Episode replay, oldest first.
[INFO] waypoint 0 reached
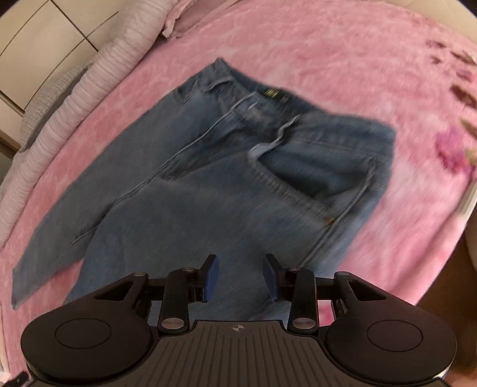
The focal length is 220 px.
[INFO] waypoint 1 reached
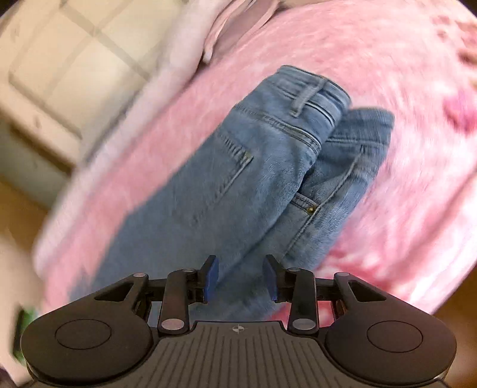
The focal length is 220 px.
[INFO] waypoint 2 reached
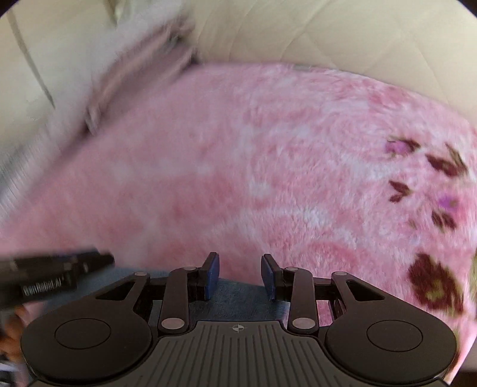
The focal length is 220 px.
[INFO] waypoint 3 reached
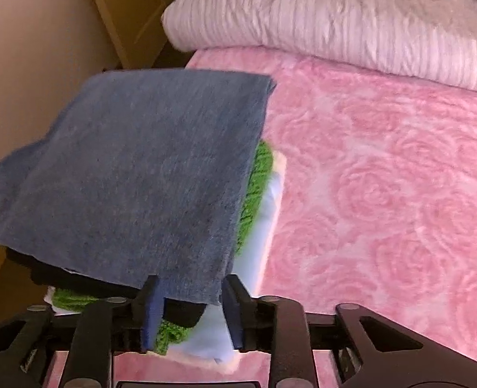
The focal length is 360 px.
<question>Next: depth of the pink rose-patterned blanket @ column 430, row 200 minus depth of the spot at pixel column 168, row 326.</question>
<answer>Roughly 204 mm.</answer>
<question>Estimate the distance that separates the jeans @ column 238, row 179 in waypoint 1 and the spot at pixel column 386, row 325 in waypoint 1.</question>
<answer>Roughly 184 mm.</answer>
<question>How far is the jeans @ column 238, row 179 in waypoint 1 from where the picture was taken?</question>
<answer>Roughly 216 mm.</answer>
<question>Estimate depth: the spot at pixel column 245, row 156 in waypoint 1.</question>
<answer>Roughly 217 mm.</answer>
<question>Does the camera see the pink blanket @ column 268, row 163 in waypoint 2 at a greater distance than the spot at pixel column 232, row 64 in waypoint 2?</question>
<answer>Nope.</answer>
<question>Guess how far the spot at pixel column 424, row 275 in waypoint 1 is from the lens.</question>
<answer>Roughly 118 mm.</answer>
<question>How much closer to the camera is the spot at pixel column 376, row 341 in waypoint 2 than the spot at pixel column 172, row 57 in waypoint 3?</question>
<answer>1788 mm.</answer>
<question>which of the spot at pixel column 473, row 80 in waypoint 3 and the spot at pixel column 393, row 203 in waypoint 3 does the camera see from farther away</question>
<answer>The spot at pixel column 473, row 80 in waypoint 3.</answer>
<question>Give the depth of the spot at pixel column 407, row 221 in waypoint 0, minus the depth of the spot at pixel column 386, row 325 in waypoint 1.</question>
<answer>122 mm.</answer>
